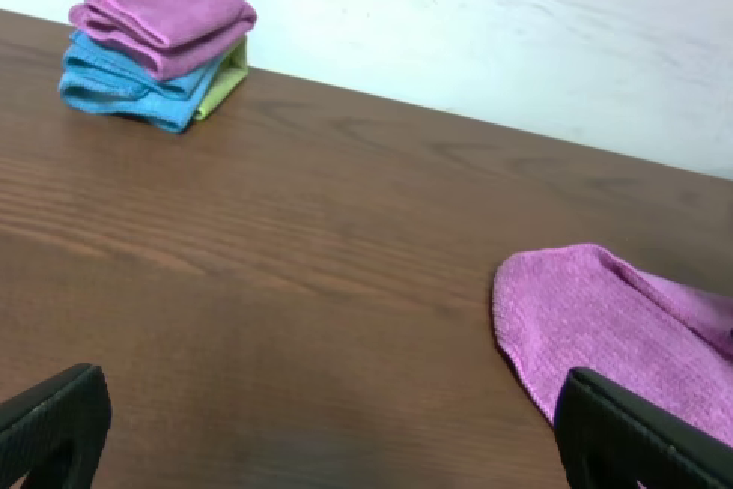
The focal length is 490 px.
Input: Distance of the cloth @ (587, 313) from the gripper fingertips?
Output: Estimated at 0.346 m.
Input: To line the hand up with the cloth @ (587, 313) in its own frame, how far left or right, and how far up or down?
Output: Move the gripper 0.200 m to the right and 0.158 m down.
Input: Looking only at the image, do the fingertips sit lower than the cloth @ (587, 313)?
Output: Yes.
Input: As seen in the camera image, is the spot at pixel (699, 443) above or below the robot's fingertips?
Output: In the camera image, the spot at pixel (699, 443) is below the robot's fingertips.
